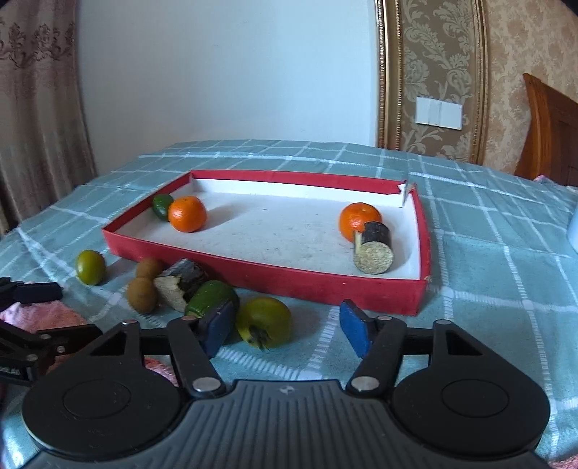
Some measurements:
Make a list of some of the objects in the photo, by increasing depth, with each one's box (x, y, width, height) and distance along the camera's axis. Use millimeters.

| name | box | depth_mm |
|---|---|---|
| green round fruit | [236, 297, 56, 53] | 155 |
| green round fruit | [184, 280, 56, 37] | 173 |
| sugarcane piece | [154, 259, 54, 53] | 179 |
| brown kiwi fruit | [126, 277, 32, 37] | 183 |
| green round fruit | [76, 250, 30, 35] | 210 |
| sugarcane piece | [353, 222, 41, 53] | 212 |
| brown kiwi fruit | [135, 258, 29, 22] | 213 |
| orange fruit | [338, 202, 44, 40] | 249 |
| orange fruit | [168, 196, 39, 36] | 278 |
| red and white box | [103, 170, 327, 145] | 286 |
| green round fruit | [152, 194, 22, 28] | 310 |
| white wall switch | [415, 97, 15, 27] | 705 |
| white wall switch | [428, 98, 14, 28] | 706 |
| white wall switch | [439, 102, 23, 28] | 708 |

